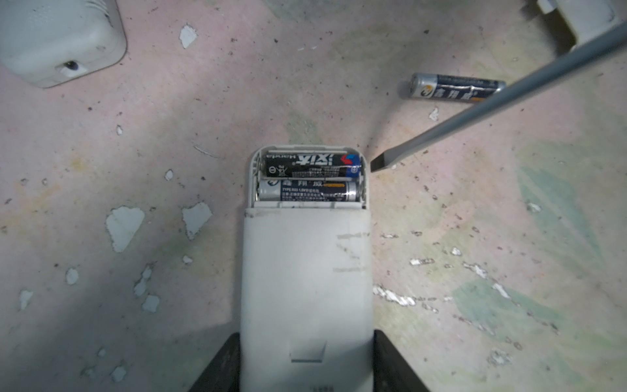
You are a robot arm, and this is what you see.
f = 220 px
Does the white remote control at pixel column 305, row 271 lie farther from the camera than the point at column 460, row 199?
Nope.
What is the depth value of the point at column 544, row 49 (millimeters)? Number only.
116
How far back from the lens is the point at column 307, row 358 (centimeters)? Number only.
8.3
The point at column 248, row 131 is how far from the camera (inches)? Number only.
4.4
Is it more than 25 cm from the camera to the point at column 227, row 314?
Nope.
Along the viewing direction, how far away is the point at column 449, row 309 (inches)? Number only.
4.0
